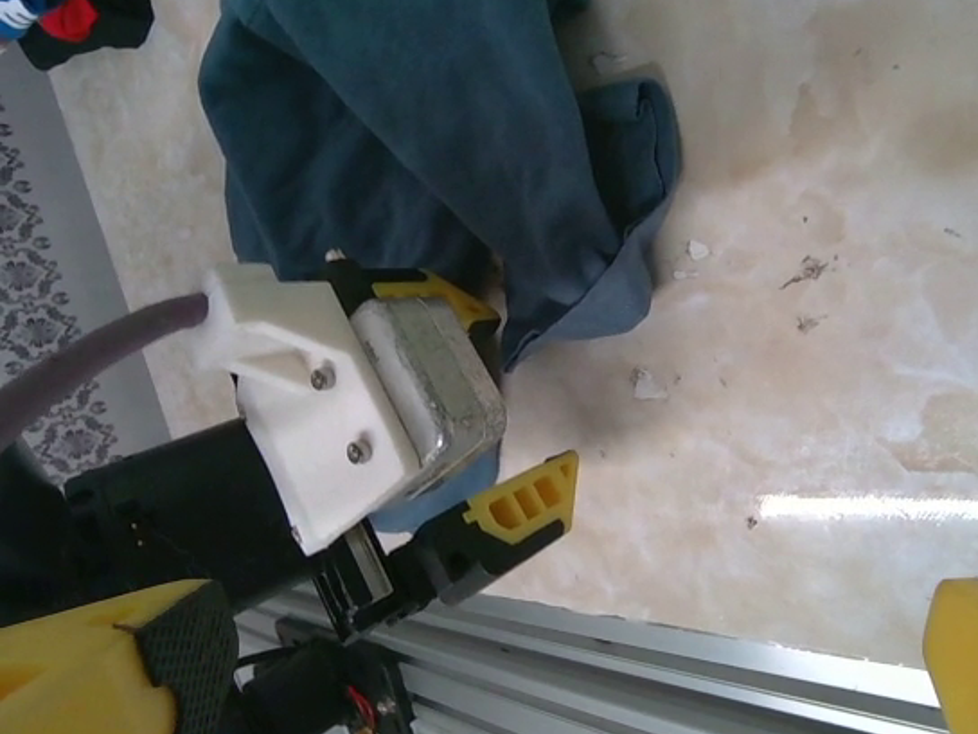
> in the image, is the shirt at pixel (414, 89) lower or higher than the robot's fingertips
higher
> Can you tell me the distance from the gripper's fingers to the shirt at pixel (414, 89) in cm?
about 20cm
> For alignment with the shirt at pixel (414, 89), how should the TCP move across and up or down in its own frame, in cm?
left by 5cm / up by 5cm
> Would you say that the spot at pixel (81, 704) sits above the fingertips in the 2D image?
no
